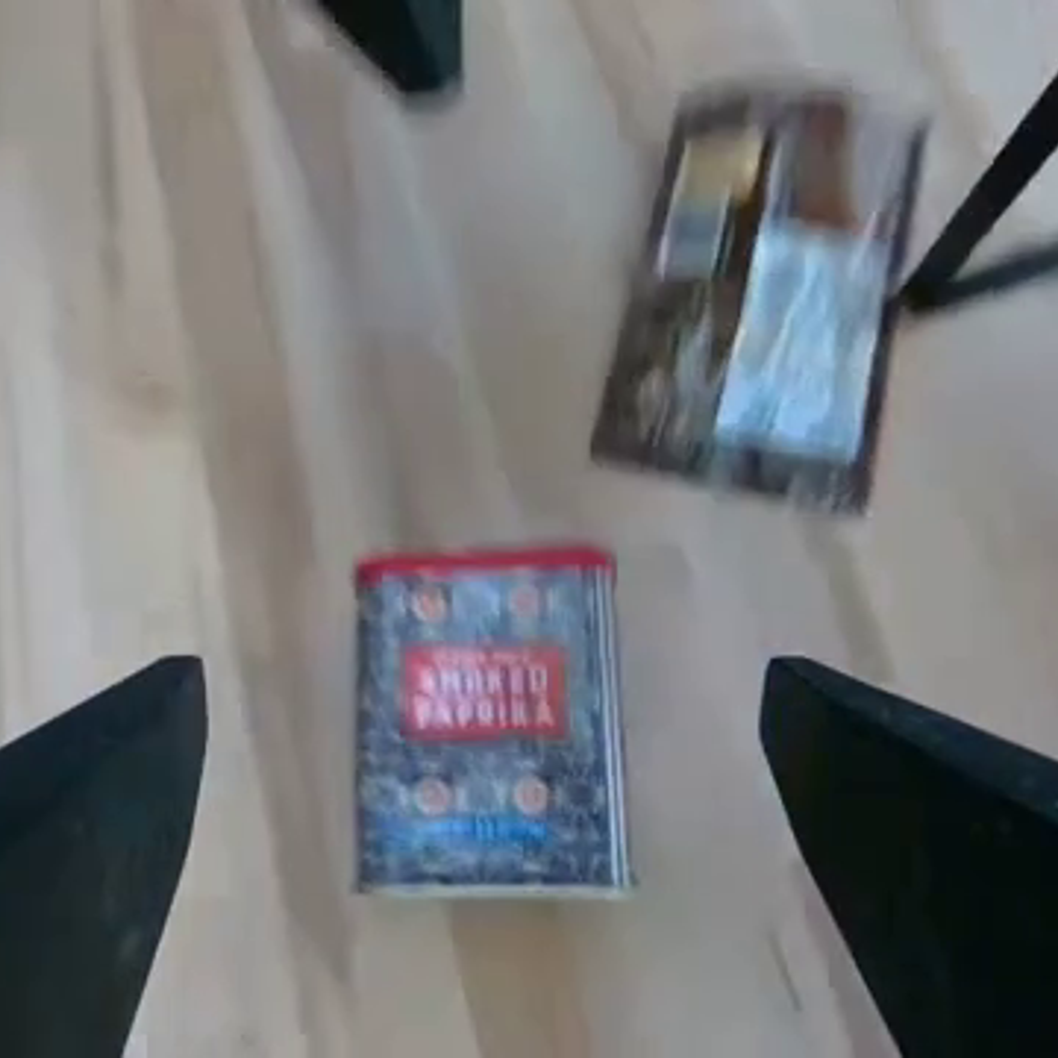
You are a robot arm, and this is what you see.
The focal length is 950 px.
> Width of the brown packet at (745, 386) please. [cm] Reply in plain English.
It measures about 7.6 centimetres.
> camera to the brown packet at (745, 386) distance pls
[cm] Reply in plain English.
That's 28.0 centimetres.
